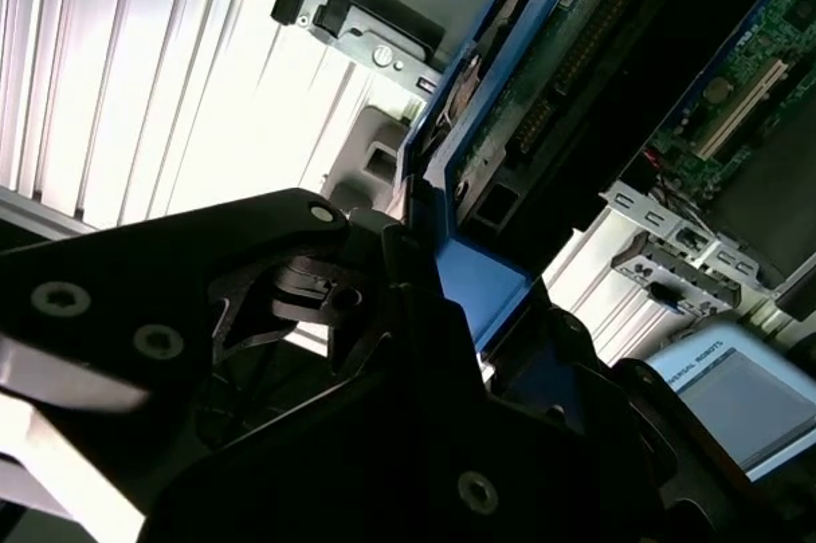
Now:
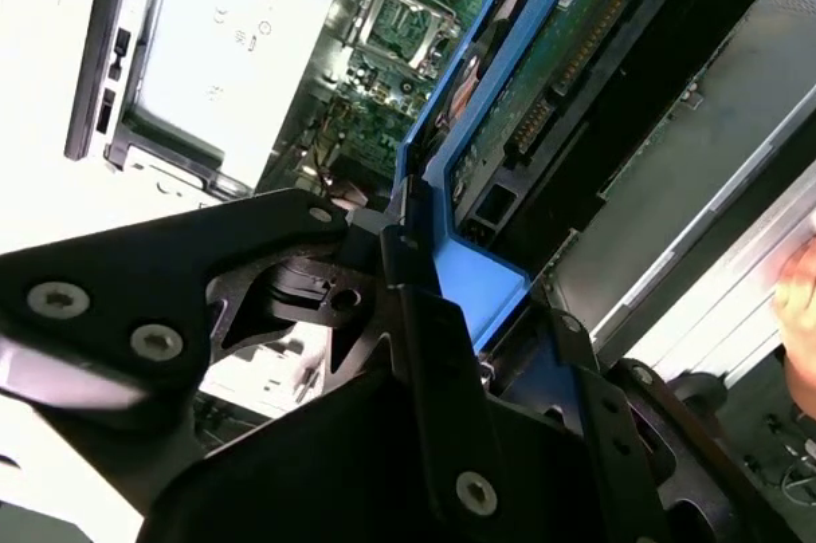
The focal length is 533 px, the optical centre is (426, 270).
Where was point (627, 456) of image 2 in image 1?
on the gripper
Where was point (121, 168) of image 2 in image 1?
[335, 35]
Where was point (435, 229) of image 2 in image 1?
moved
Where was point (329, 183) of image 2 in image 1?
hidden
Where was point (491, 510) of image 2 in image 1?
on the gripper
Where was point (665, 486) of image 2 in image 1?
on the gripper
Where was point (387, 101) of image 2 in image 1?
hidden
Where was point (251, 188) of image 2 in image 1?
hidden
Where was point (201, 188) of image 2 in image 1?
[424, 61]
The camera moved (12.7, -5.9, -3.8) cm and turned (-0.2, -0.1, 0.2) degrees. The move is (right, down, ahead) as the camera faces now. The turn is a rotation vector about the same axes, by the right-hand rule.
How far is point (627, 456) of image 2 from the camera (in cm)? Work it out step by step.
Same point in image 1: it moves with the camera, so can't triangulate
Depth: about 8.7 cm
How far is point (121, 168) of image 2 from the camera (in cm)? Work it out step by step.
Same point in image 1: (335, 35)
Lens distortion: small
With the camera's turn undone = (335, 35) rotated by (0.2, 0.1, -0.2) degrees = (335, 33)
Disparity in x = 335 - 121 = 214 px
Pixels from centre = 335 - 426 = -91 px
Depth = (focal length * move right - pixels from centre * move ahead) / disparity = (533 * 12.7 - (-91) * (-3.8)) / 214 = (6769.1 - 345.8) / 214 = 6423.3 / 214 = 30.0 cm
